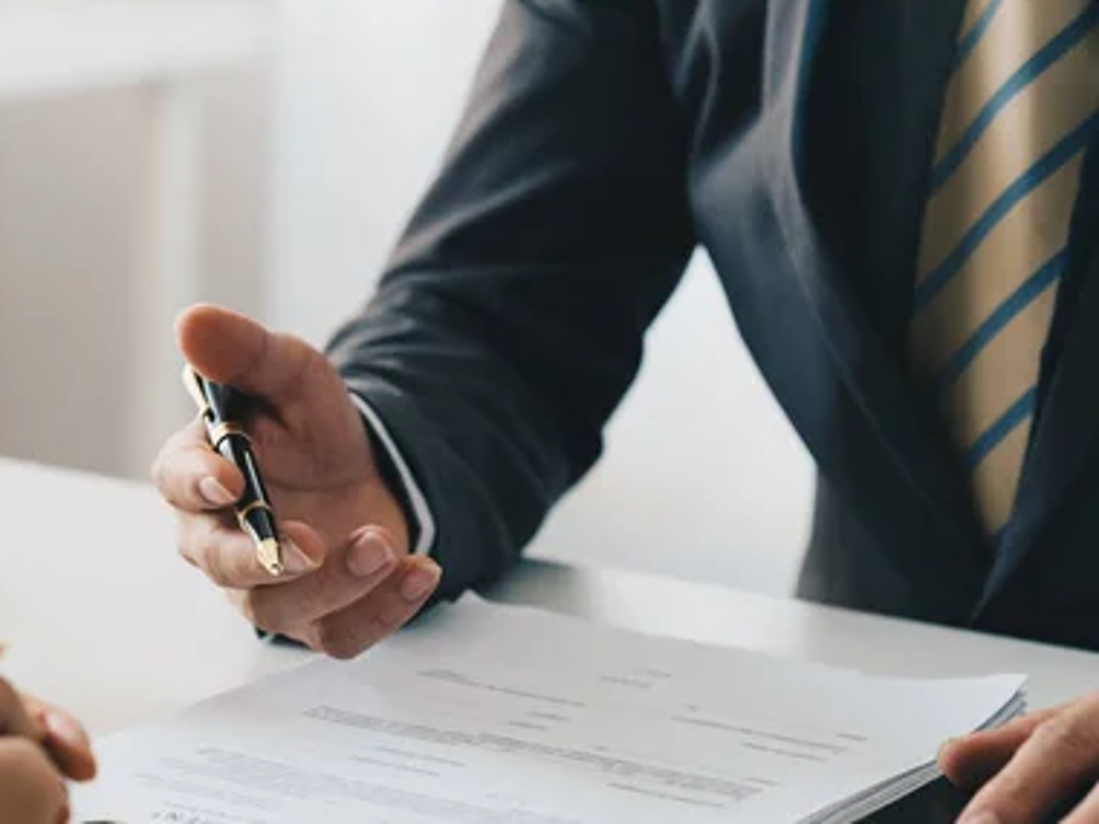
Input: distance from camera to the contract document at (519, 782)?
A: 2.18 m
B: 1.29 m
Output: B
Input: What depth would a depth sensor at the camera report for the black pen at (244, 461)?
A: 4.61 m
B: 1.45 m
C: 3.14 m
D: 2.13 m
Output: B
